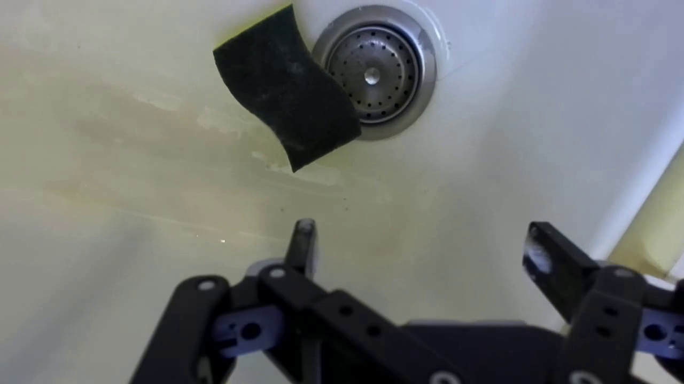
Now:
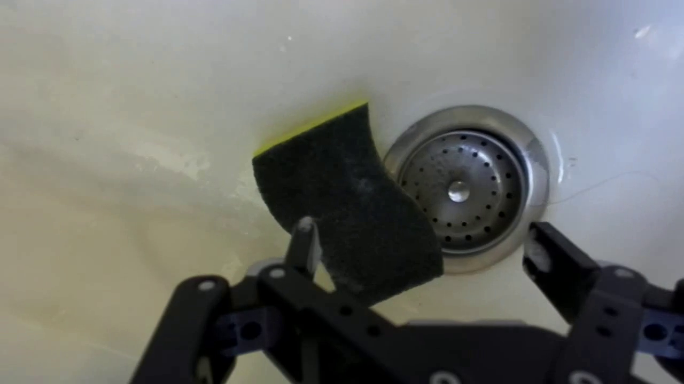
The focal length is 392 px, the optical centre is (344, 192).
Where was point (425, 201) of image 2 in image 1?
[350, 88]
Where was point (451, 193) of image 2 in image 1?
[366, 77]
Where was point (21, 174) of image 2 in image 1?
[36, 76]
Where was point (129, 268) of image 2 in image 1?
[129, 147]
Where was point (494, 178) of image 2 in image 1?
[398, 65]
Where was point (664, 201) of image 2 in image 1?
[515, 71]
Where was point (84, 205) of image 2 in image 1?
[89, 99]
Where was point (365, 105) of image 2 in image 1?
[291, 6]
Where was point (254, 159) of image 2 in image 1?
[214, 51]
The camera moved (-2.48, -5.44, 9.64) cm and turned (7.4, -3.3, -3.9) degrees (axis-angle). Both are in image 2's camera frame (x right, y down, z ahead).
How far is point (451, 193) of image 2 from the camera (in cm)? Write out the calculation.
Match in image 1: (366, 77)
Lens distortion: small
Corrected for the turn = (366, 77) rotated by (-7.4, 3.3, 3.9) degrees = (394, 132)
Parallax in y = 132 - 193 = -61 px
Pixels from centre = 132 - 192 = -60 px
Depth = (focal length * move down - pixels from centre * move ahead) / parallax = (392 * (-5.44) - (-60) * 9.64) / (-61) = (-2132.48 - (-578.4)) / (-61) = -1554.08 / (-61) = 25.5 cm
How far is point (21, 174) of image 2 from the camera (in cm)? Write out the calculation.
Match in image 1: (36, 76)
Lens distortion: small
Corrected for the turn = (36, 76) rotated by (-7.4, 3.3, 3.9) degrees = (86, 115)
Parallax in x = 86 - 21 = 65 px
Pixels from centre = 86 - 344 = -258 px
Depth = (focal length * move right - pixels from centre * move ahead) / parallax = (392 * (-2.48) - (-258) * 9.64) / 65 = (-972.16 - (-2487.12)) / 65 = 1514.96 / 65 = 23.3 cm
